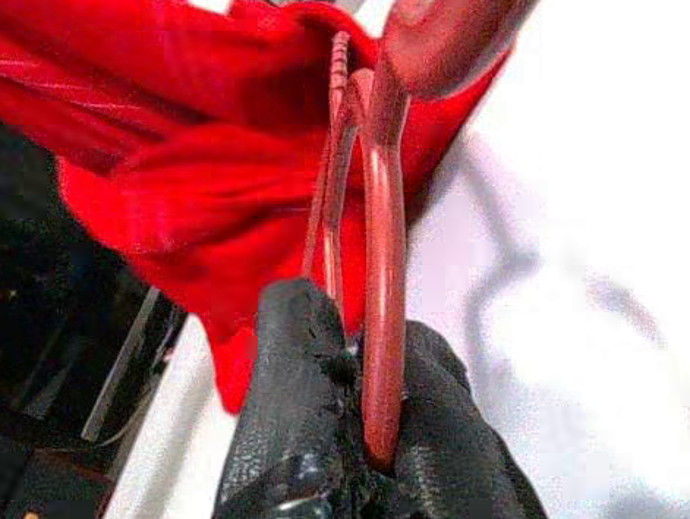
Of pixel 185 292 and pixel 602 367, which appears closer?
pixel 602 367

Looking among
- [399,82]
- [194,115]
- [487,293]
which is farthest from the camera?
[194,115]

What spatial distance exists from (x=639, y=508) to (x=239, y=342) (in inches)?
9.44

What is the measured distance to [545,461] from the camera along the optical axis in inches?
5.49

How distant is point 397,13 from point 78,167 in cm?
25.2

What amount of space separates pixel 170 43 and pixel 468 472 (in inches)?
8.66

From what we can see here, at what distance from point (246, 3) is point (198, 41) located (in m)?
0.026

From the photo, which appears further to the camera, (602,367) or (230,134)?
(230,134)

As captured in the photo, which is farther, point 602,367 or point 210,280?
point 210,280

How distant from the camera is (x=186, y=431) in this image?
44.0 centimetres

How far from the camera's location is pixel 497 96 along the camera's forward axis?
9.87 inches

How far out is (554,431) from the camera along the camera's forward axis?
0.142 meters

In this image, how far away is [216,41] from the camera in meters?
0.233

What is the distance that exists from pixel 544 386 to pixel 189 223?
0.168 metres

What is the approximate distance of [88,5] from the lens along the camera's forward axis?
0.224 metres

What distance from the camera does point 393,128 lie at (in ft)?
0.227

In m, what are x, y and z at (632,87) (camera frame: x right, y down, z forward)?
(0.085, -0.051, 0.183)

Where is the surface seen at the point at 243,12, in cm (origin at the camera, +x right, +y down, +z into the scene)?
(-4.1, -9.9, 23.7)

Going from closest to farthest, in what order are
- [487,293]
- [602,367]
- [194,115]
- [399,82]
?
[399,82] → [602,367] → [487,293] → [194,115]

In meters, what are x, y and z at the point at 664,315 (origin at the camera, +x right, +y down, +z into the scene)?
(0.070, 0.013, 0.134)

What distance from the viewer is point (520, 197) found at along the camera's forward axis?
20.1 cm

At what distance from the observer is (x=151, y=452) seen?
509 millimetres

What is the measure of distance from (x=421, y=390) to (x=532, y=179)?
0.148 meters
